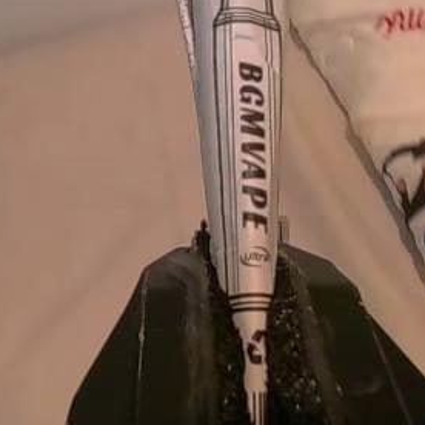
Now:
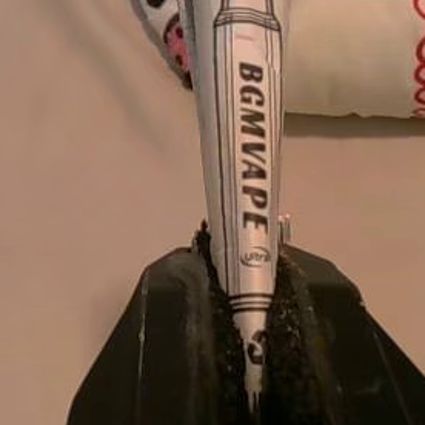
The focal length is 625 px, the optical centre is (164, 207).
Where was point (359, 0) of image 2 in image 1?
out of view
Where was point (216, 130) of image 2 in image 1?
moved
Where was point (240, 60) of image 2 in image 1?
moved
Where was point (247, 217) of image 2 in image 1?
moved
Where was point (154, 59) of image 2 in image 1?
out of view
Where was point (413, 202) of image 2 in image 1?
out of view
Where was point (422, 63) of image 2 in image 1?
out of view
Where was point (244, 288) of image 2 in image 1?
moved
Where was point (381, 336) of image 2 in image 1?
on the gripper
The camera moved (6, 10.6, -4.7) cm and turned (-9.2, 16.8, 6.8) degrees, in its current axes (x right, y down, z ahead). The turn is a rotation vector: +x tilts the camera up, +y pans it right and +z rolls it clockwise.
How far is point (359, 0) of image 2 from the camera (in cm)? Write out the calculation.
Match in image 1: out of view, so can't triangulate
Estimated depth ~ 38.8 cm
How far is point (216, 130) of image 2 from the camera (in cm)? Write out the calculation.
Match in image 1: it moved, so can't triangulate
Estimated depth ~ 8.8 cm
